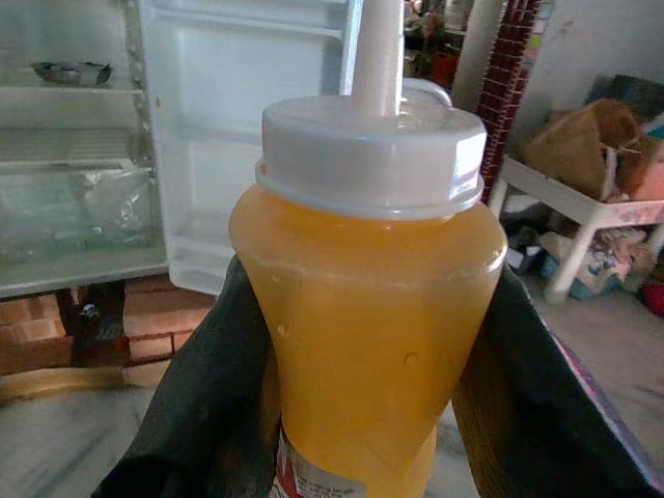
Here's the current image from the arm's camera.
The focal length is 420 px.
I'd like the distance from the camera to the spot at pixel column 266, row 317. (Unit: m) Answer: Close to 0.065 metres.
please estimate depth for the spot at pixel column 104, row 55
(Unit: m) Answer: I'd estimate 1.012 metres.
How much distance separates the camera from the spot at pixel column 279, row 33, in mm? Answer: 685 millimetres.
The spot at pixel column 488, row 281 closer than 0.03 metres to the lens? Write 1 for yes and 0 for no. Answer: 0
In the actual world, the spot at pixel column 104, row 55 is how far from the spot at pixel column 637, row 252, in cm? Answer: Looks like 171.7 centimetres.
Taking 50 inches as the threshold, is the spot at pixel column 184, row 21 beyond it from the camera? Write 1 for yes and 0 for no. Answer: 0
